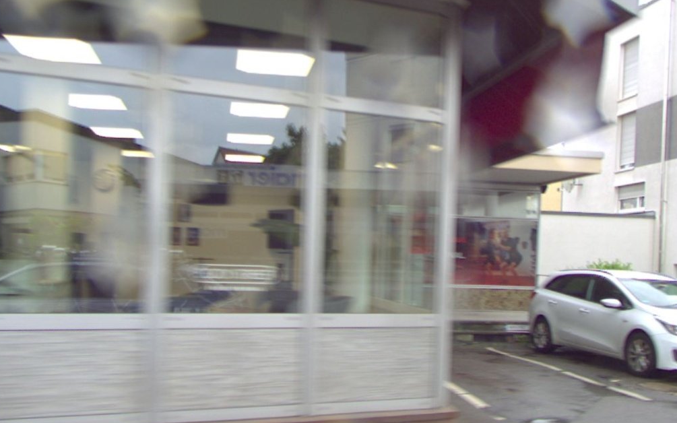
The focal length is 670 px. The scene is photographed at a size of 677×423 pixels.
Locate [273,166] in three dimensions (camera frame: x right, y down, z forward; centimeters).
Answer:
(-125, -81, 1283)

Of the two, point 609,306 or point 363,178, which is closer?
point 363,178

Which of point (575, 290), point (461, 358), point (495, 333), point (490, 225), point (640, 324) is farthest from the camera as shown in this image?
point (490, 225)

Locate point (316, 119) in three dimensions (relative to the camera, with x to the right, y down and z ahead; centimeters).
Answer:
(-16, -61, 476)

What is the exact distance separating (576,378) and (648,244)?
1933 cm

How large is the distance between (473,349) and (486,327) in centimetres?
212

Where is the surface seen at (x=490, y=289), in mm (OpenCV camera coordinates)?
(3557, 1795, 15977)

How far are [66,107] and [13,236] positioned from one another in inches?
50.8

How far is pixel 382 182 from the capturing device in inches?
278

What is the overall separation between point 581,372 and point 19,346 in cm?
787

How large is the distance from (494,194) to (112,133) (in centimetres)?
974

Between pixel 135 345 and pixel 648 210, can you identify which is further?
pixel 648 210

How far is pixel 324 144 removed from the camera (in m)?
4.73

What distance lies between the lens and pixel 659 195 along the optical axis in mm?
26430

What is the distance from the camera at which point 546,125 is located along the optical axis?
625cm

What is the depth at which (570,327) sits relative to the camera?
11265mm

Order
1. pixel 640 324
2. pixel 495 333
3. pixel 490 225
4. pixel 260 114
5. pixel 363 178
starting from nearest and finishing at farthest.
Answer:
pixel 260 114 < pixel 363 178 < pixel 640 324 < pixel 495 333 < pixel 490 225

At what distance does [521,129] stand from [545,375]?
378 centimetres

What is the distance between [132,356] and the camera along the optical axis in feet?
13.5

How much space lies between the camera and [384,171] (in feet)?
23.0

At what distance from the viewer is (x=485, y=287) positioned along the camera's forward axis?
52.3 feet

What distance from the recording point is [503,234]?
16109 millimetres

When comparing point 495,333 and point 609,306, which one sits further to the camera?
point 495,333
